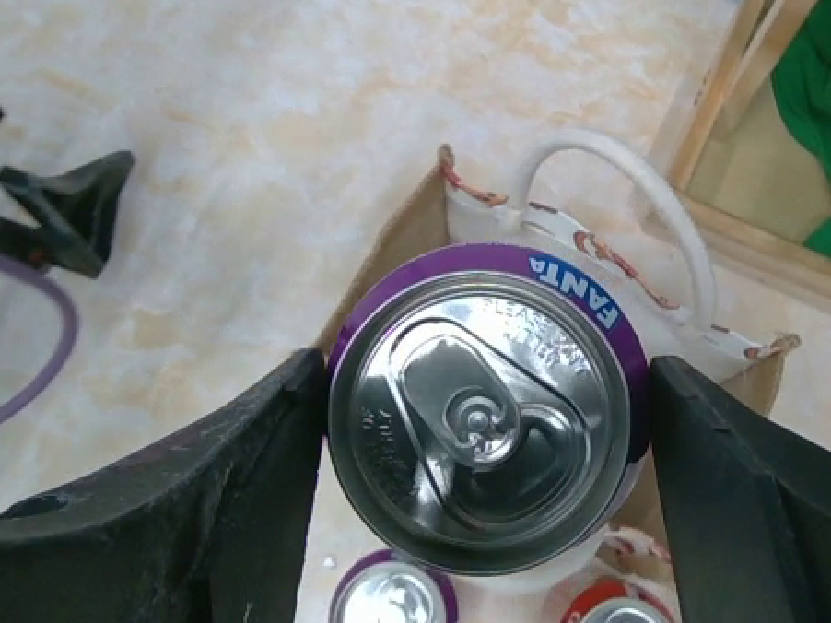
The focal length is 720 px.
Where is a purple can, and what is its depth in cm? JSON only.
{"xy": [491, 369], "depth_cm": 12.7}
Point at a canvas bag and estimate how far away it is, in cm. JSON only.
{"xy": [671, 329], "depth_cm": 40.7}
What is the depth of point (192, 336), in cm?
50.2
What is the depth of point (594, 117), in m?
0.57
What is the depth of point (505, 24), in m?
0.60
